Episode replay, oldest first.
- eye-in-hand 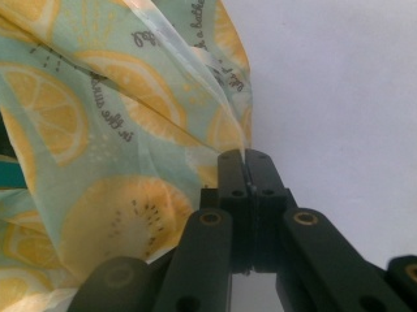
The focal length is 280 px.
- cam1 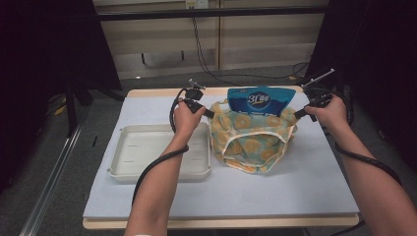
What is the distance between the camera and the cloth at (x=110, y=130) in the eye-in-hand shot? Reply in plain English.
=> The cloth at (x=110, y=130) in the eye-in-hand shot sits about 14.1 cm away.
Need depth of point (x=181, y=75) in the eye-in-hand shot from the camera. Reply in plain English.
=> The depth is 14.5 cm.
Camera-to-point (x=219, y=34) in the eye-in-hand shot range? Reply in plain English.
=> Maybe 16.4 cm.
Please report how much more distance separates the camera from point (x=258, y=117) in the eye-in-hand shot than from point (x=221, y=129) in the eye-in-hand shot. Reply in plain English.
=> 6.6 cm, approximately.
